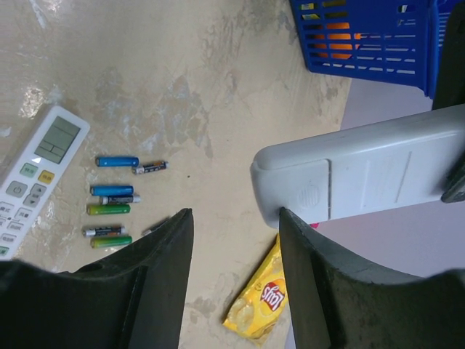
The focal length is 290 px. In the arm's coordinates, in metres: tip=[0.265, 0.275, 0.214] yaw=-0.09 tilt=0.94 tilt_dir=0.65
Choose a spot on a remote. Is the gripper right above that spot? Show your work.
Remote: at (33, 174)
Where the gripper would land: (92, 154)
Offset right in the image ≈ -0.056 m
Offset up in the image ≈ -0.005 m
Image right, in the arm's axes = (cos(yaw), sin(yaw)) = (cos(-0.09), sin(-0.09)) = (0.996, -0.090)
Image up, in the arm's axes = (-sin(yaw), cos(yaw)) = (0.090, 0.996)
Move = offset right · image right + offset up · image up = -0.056 · (0.996, -0.090) + (-0.005) · (0.090, 0.996) = (-0.056, 0.000) m
New position = tip + move = (0.265, 0.275) + (-0.056, 0.000) = (0.209, 0.275) m
Length of the move = √((-0.056)² + 0.000²) = 0.056 m
Lined up (within 0.02 m)? 0.056 ≥ 0.02, so no
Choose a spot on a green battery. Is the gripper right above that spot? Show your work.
Green battery: at (97, 243)
Where the gripper would land: (92, 154)
Offset right in the image ≈ -0.010 m
Offset up in the image ≈ -0.094 m
Image right, in the arm's axes = (cos(yaw), sin(yaw)) = (cos(-0.09), sin(-0.09)) = (0.996, -0.090)
Image up, in the arm's axes = (-sin(yaw), cos(yaw)) = (0.090, 0.996)
Move = offset right · image right + offset up · image up = -0.010 · (0.996, -0.090) + (-0.094) · (0.090, 0.996) = (-0.018, -0.093) m
New position = tip + move = (0.265, 0.275) + (-0.018, -0.093) = (0.247, 0.182) m
Length of the move = √((-0.018)² + (-0.093)²) = 0.095 m
Lined up (within 0.02 m)? 0.095 ≥ 0.02, so no
